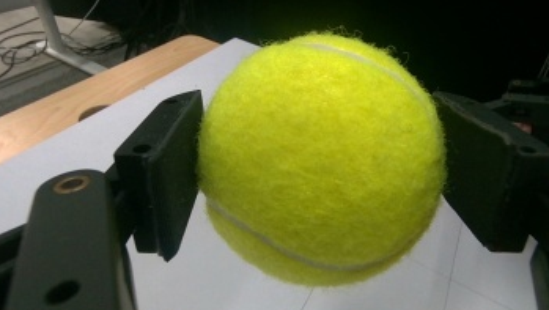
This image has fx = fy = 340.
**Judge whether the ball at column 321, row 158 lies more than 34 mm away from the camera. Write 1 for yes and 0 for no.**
1

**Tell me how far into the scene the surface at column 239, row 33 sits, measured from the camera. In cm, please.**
149.6 cm

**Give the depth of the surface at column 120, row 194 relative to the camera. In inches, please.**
3.0 in

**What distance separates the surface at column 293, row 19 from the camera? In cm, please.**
129.1 cm

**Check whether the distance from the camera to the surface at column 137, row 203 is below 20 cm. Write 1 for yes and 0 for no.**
1

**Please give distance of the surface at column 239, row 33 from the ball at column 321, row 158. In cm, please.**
153.0 cm

